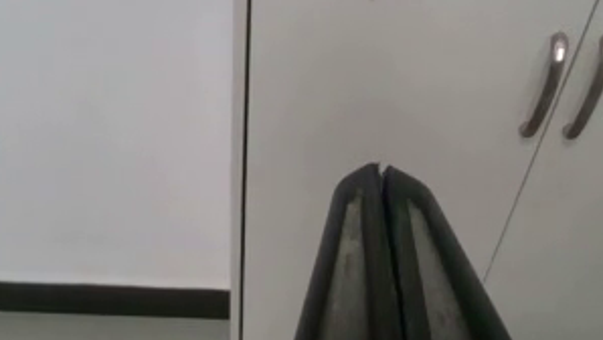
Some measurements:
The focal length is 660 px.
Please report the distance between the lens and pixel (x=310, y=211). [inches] 21.9 inches
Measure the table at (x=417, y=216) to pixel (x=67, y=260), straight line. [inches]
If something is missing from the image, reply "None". None
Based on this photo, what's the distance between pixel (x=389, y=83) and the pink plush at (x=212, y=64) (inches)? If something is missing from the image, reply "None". None
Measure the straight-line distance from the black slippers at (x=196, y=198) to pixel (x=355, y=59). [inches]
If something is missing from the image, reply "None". None
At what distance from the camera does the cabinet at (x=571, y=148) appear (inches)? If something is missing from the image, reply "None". 21.0 inches
